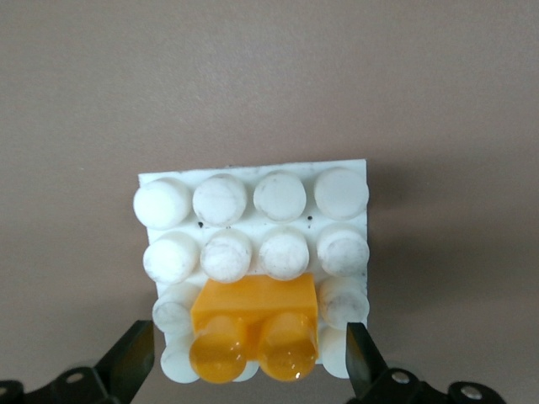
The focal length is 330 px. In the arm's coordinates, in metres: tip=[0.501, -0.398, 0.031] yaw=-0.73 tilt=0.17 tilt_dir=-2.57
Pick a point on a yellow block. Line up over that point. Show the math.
Yellow block: pixel (258, 317)
Going straight down, the gripper lands at: (251, 328)
Offset right in the picture ≈ 0.004 m
Offset up in the picture ≈ 0.010 m
Picture right, in the arm's axes = (cos(yaw), sin(yaw)) = (cos(-0.73), sin(-0.73)) = (0.745, -0.667)
Picture up, in the arm's axes = (-sin(yaw), cos(yaw)) = (0.667, 0.745)
Move = offset right × picture right + offset up × picture up = 0.004 × (0.745, -0.667) + 0.010 × (0.667, 0.745) = (0.010, 0.005) m
Goal = tip + move = (0.501, -0.398) + (0.010, 0.005) = (0.511, -0.393) m
Distance to move = √(0.010² + 0.005²) = 0.011 m
Lined up before the move (within 0.02 m)? 0.011 < 0.02, so yes
